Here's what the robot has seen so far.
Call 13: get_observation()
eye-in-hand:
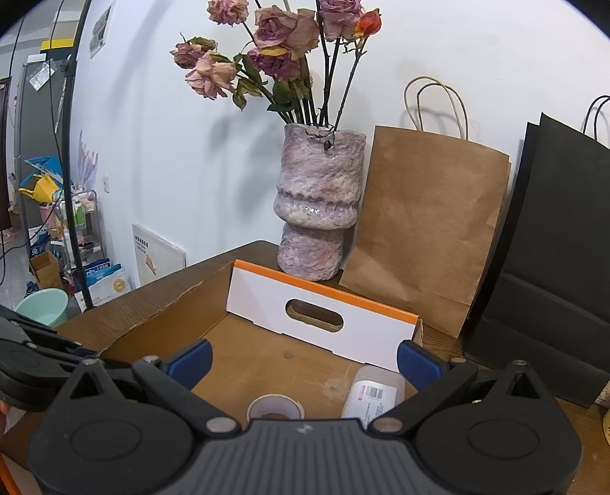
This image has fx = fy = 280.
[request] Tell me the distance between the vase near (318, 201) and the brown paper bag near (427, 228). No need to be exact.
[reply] Around 0.16 meters
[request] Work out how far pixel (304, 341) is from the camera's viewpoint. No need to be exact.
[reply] Around 0.33 meters
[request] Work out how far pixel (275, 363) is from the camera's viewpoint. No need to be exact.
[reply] Around 0.29 meters
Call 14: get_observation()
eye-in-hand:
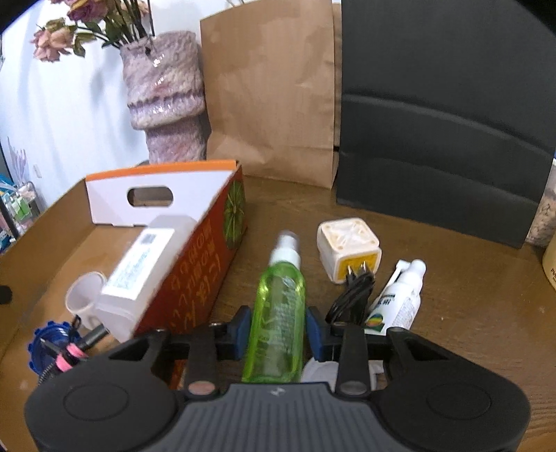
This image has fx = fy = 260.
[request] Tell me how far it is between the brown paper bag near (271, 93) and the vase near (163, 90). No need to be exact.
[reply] Around 0.16 meters
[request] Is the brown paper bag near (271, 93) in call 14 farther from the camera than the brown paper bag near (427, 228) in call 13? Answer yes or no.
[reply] No
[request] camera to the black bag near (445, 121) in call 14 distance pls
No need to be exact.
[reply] Around 0.19 meters
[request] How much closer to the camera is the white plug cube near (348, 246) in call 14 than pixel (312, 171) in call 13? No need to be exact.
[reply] 0.18 meters
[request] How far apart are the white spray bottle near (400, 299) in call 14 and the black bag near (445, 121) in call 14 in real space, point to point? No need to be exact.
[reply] Around 0.19 meters
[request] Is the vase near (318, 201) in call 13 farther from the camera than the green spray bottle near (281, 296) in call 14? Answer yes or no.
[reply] Yes
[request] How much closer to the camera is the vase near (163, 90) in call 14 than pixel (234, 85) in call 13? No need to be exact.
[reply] 0.05 meters
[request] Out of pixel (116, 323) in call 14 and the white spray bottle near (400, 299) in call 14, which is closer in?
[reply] Pixel (116, 323) in call 14
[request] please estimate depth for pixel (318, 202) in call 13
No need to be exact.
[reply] Around 0.39 meters
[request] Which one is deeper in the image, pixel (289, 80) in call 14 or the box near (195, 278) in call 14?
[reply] Pixel (289, 80) in call 14
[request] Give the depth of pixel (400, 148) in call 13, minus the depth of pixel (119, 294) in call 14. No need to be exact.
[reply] 0.25 meters
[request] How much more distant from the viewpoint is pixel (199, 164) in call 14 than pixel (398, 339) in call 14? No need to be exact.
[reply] Around 0.15 meters
